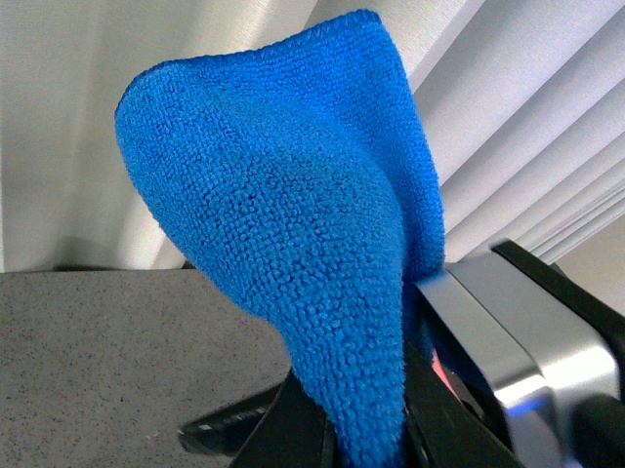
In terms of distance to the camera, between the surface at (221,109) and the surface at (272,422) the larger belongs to the surface at (221,109).
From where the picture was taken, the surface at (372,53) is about 117 millimeters away.
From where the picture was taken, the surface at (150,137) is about 94 millimeters away.
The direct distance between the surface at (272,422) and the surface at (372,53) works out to 105 millimeters.
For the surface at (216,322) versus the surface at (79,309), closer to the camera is the surface at (79,309).
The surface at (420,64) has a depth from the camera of 374 millimeters.
